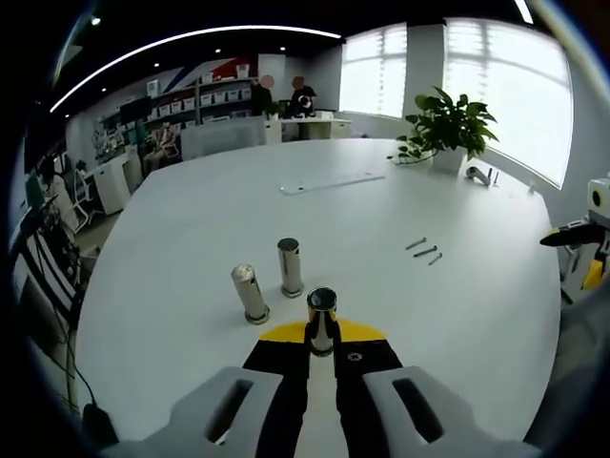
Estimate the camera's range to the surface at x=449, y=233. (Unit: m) roughly 0.324 m
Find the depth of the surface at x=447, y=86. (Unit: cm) roughly 161.2 cm
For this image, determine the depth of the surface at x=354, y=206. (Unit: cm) roughly 38.5 cm
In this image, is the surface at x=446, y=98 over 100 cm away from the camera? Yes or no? no
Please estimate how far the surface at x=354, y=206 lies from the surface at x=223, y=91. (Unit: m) roughly 5.019 m
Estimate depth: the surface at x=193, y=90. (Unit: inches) roughly 121.8 in
